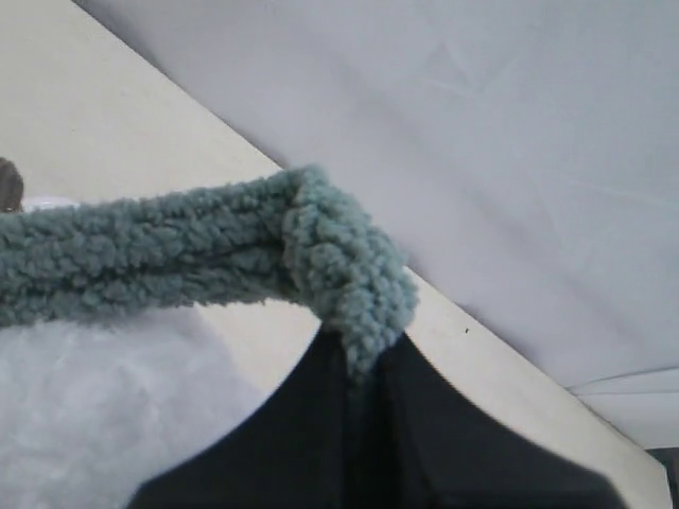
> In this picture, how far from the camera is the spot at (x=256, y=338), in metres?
About 0.399 metres from the camera.
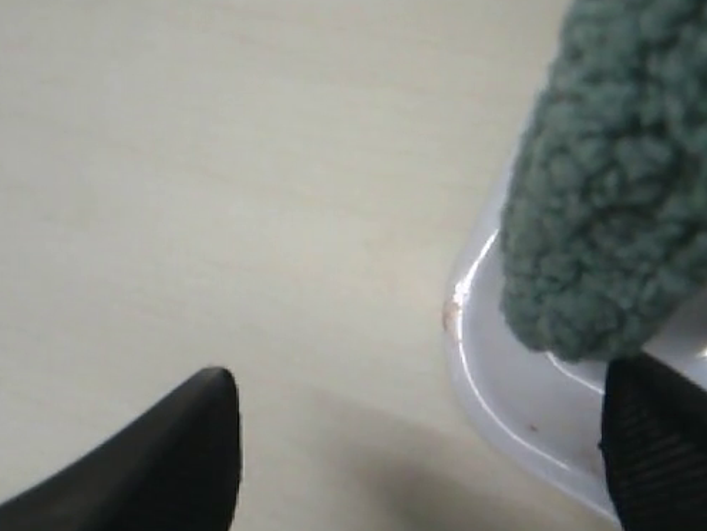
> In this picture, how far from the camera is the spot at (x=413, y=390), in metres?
About 0.164 metres from the camera.
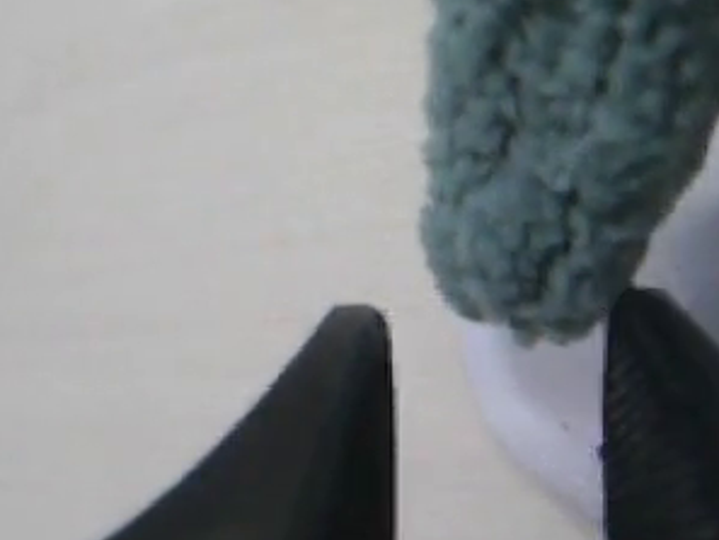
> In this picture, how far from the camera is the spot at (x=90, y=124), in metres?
About 0.259 metres from the camera.
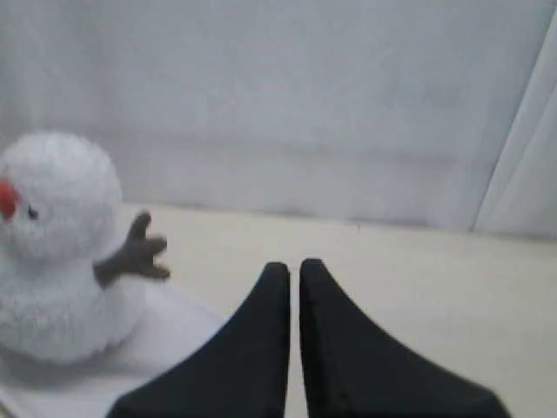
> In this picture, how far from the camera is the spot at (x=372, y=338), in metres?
About 0.075 metres from the camera.
